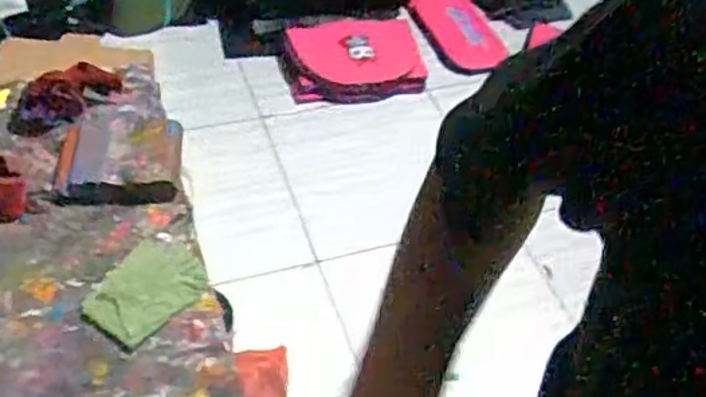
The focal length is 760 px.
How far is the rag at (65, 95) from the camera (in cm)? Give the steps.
Edge pixels: (7, 125), (122, 78)
Physical size ≈ 10.9 cm
Size in pixels = sqrt((122 - 7)^2 + (125 - 78)^2) = 124 px
Distance from the camera = focal length * physical size / size in pixels = 760 * 10.9 / 124 = 66.8 cm
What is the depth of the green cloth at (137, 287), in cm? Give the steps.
Edge pixels: (95, 326), (191, 245)
Physical size ≈ 9.3 cm
Size in pixels = sqrt((191 - 95)^2 + (326 - 245)^2) = 126 px
Distance from the camera = focal length * physical size / size in pixels = 760 * 9.3 / 126 = 56.1 cm
